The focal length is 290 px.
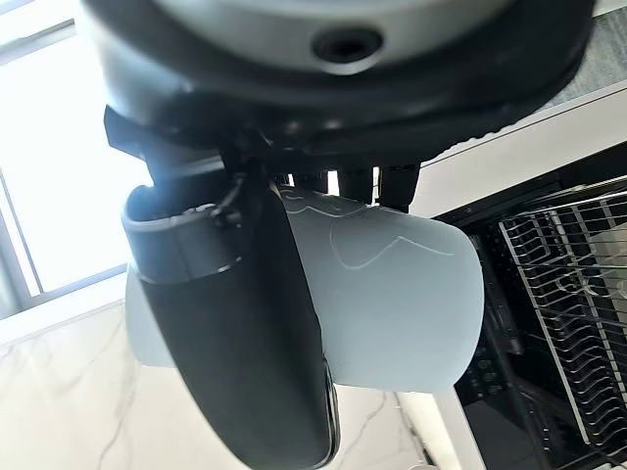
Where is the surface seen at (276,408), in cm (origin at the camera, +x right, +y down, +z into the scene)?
(-0.8, 3.7, 6.6)

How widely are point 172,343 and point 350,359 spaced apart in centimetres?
5.3

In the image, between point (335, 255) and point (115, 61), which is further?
point (335, 255)

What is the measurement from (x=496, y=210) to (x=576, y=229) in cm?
14.1

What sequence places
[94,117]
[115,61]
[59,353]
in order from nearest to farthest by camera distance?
[115,61], [59,353], [94,117]

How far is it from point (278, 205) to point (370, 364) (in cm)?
5.8

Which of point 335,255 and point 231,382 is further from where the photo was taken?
point 335,255

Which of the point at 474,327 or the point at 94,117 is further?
the point at 94,117

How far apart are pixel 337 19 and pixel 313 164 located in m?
0.037

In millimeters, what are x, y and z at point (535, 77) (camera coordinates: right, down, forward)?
(34, -26, 45)

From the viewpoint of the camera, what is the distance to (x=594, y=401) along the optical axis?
1.713ft

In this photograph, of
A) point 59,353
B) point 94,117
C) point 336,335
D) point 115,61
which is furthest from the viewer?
point 94,117

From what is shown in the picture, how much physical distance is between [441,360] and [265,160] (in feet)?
0.276

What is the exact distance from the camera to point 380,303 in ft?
0.304

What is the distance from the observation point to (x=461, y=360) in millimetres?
98

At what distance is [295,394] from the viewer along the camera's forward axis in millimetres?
67

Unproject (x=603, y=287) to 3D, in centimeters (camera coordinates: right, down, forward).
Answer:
(52.1, 7.5, 52.2)

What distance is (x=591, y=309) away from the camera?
0.524m

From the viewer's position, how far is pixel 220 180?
0.187ft

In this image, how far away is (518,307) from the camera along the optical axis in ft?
1.751

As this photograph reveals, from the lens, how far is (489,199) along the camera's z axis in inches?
20.96

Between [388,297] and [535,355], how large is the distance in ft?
1.980

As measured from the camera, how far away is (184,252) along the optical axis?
5.3cm
